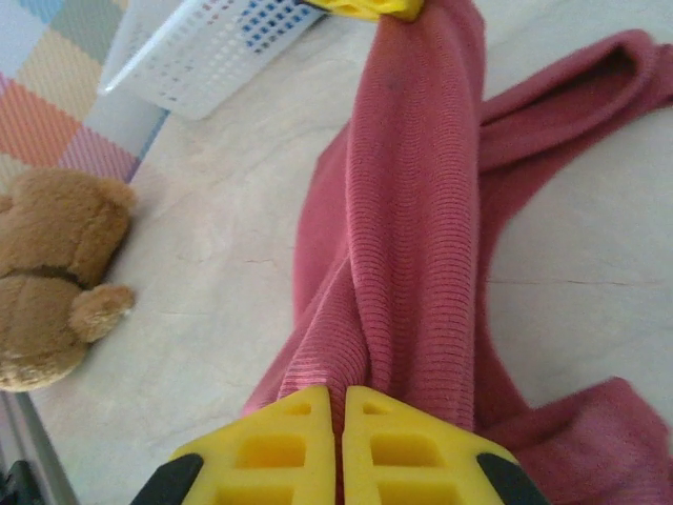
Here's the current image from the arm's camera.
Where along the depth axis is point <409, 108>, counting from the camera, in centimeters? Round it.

14

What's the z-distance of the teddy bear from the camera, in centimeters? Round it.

42

